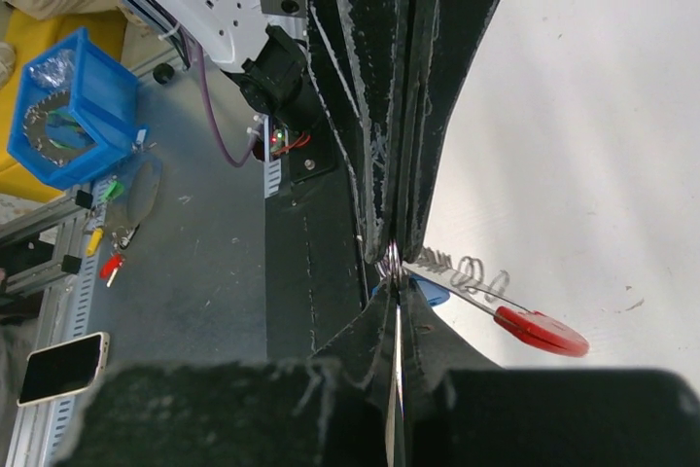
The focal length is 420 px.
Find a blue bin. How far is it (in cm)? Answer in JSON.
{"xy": [106, 85], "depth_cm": 73.8}
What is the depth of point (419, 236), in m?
0.12
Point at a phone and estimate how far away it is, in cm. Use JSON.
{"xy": [66, 365], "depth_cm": 61.1}
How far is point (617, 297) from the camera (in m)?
0.37
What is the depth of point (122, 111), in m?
0.76
